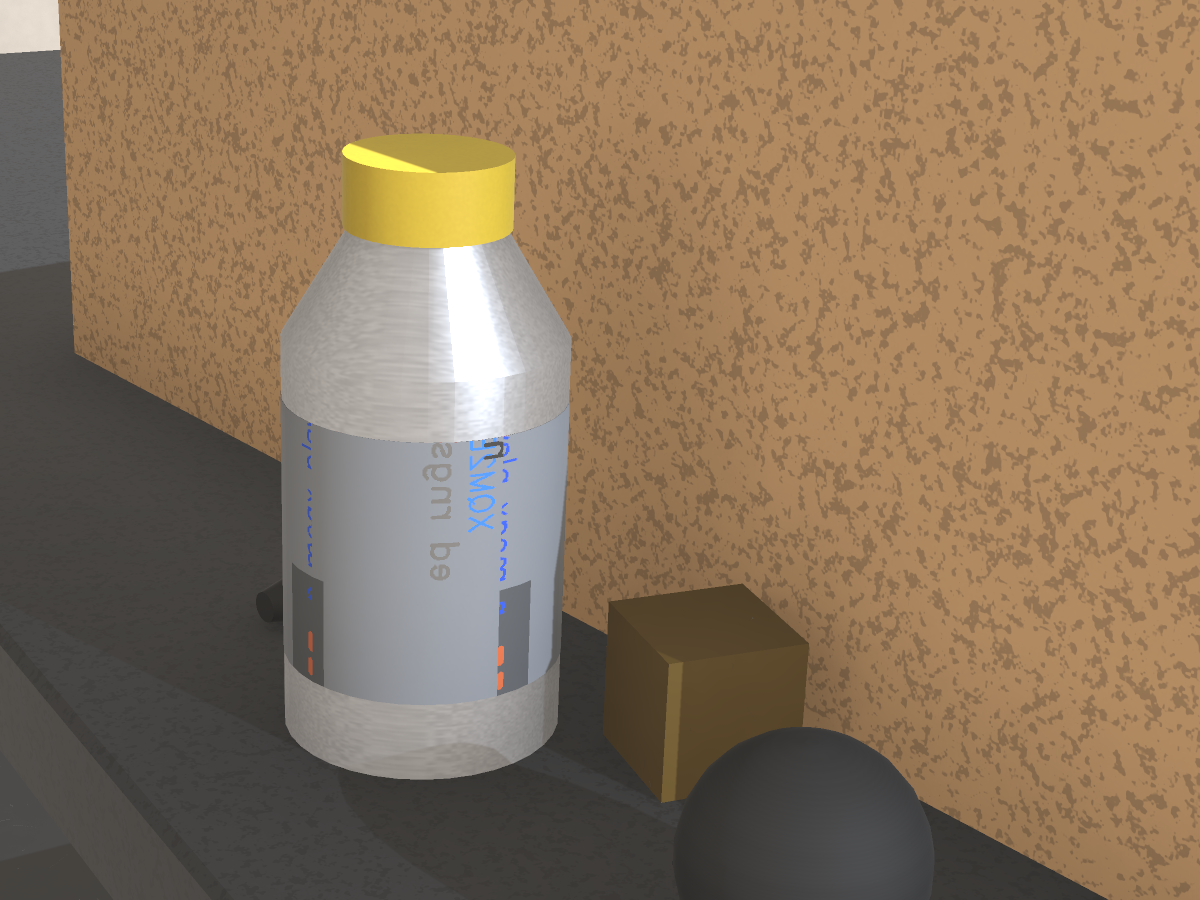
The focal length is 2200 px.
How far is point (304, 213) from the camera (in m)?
0.510
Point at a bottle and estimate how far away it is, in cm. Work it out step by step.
Location: (424, 473)
Opposite edges: (426, 134), (426, 779)
Apparent size = 779 - 134 = 645 px
Physical size: about 11.5 cm
Depth = focal length * physical size / apparent size = 2200 * 11.5 / 645 = 39.2 cm
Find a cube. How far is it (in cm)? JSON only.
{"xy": [697, 681], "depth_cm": 38.5}
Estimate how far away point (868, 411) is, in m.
0.385
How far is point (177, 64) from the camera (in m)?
0.540
